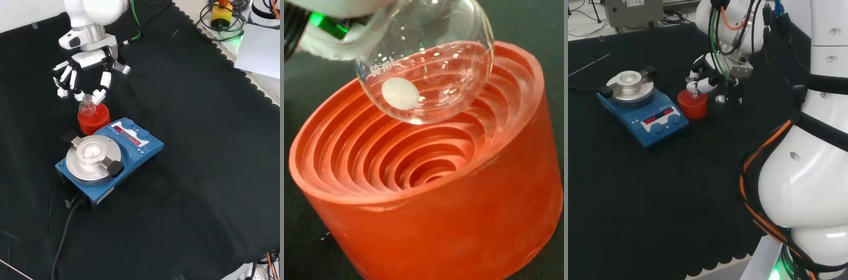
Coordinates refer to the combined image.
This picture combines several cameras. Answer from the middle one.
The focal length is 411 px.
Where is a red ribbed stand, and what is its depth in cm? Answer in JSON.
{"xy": [429, 216], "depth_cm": 11.8}
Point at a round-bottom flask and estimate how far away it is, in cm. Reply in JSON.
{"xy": [429, 71], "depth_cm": 14.1}
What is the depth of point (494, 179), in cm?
11.7
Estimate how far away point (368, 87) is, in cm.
15.0
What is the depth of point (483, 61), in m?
0.138
